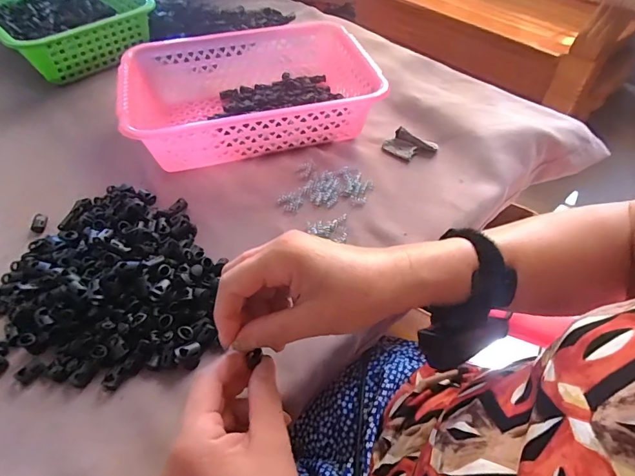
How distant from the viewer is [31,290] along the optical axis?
0.355 meters

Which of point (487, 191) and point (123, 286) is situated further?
point (487, 191)

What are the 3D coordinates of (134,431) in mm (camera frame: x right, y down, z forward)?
(-135, 143, 299)

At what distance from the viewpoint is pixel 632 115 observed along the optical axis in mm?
1593

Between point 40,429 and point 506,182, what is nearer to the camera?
point 40,429

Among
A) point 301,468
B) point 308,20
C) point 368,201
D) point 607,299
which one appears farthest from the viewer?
point 308,20

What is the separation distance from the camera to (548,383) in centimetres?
22.1

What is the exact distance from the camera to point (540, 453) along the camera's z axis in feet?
0.660

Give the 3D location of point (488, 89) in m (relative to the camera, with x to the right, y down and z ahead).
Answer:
(0.258, -0.223, 0.613)

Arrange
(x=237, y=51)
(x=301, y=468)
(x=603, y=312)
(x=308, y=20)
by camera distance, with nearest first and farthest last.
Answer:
(x=603, y=312) → (x=301, y=468) → (x=237, y=51) → (x=308, y=20)

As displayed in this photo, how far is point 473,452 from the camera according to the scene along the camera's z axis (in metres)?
0.249

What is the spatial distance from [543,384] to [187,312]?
0.266 metres

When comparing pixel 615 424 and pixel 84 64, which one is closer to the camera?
pixel 615 424

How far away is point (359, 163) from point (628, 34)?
4.470ft

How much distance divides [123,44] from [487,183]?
1.943 feet

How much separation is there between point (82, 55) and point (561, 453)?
0.741 meters

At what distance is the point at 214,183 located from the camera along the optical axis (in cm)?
47.3

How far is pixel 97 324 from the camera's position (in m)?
0.337

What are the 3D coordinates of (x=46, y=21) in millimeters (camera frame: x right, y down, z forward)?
(-444, -355, 666)

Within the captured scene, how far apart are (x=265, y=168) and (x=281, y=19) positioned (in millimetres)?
435

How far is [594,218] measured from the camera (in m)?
0.300

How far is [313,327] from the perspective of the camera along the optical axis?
254mm

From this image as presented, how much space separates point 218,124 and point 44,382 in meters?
0.285
